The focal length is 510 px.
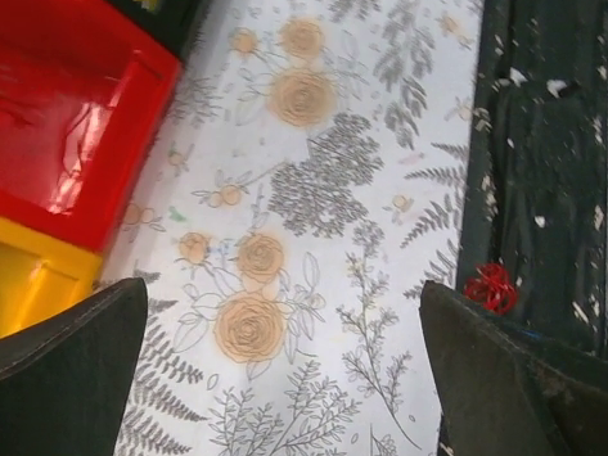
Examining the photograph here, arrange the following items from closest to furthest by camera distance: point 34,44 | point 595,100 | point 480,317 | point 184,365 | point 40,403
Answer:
1. point 40,403
2. point 480,317
3. point 184,365
4. point 34,44
5. point 595,100

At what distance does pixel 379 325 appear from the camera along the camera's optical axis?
0.947ft

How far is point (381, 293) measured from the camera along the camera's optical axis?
0.293 metres

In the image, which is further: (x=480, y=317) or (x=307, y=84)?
(x=307, y=84)

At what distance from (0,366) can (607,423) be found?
0.294ft

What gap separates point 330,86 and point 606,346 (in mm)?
224

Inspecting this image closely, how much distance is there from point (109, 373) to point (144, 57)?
8.14 inches

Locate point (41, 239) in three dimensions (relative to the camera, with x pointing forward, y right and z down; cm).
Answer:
(24.1, -12.8, 0.6)

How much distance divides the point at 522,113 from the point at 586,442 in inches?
11.60

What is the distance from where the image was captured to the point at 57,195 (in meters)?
0.299

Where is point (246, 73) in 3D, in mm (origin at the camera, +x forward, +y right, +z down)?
(323, -37, -99)

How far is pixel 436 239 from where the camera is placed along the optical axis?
30.1cm

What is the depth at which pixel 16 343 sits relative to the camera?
9.2 cm

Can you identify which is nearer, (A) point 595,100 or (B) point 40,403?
(B) point 40,403

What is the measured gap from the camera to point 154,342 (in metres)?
0.283

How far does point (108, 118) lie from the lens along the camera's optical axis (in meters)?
0.266

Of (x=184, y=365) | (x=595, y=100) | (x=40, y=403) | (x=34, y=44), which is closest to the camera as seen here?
(x=40, y=403)

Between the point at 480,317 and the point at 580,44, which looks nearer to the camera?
the point at 480,317

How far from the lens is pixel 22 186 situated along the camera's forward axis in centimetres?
30.0

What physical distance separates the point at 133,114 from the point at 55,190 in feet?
0.240

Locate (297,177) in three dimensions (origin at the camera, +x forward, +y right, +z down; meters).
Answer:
(0.308, -0.004, -0.030)

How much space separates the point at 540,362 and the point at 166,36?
264mm

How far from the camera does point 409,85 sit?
1.062ft
